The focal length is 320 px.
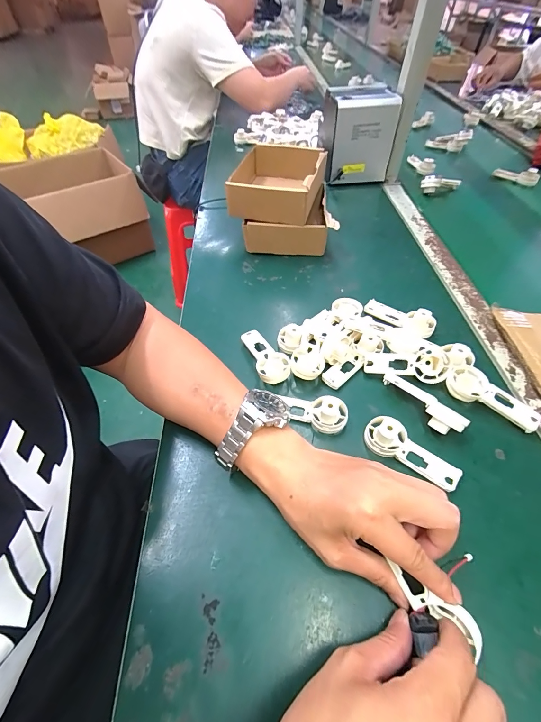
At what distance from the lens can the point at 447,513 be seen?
0.21 metres

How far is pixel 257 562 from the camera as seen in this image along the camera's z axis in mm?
265

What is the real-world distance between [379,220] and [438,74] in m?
1.33

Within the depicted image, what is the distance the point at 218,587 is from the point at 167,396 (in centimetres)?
17.5

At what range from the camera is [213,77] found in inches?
39.09

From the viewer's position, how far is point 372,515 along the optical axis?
21.1 cm

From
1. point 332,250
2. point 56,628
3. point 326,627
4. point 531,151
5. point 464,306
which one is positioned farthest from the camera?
point 531,151

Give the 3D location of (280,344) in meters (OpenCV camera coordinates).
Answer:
(0.013, -0.019, 0.412)

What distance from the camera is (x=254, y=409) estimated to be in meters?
0.29

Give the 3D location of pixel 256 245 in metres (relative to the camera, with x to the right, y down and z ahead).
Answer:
(-0.024, -0.193, 0.558)

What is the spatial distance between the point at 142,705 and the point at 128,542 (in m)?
0.18

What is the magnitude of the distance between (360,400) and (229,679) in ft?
0.90

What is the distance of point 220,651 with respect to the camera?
8.98 inches

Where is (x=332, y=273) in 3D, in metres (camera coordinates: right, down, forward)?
(0.101, -0.140, 0.533)

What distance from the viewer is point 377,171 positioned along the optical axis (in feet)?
2.39

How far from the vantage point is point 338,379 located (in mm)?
389

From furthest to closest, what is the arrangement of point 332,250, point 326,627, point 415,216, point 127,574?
point 415,216 → point 332,250 → point 127,574 → point 326,627

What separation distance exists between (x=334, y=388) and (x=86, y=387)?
0.877 ft

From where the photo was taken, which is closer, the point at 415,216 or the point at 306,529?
the point at 306,529

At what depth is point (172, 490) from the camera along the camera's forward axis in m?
0.31

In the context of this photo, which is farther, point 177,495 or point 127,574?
point 127,574

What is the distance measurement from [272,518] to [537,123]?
53.99 inches

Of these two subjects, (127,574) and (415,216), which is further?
(415,216)
